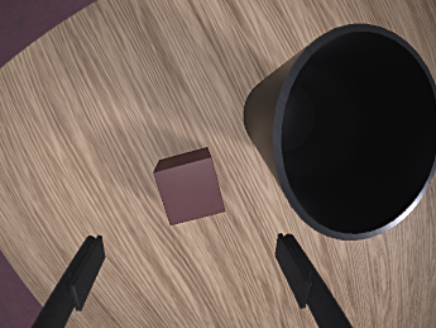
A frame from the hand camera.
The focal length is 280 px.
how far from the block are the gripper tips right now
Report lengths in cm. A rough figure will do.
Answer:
5 centimetres
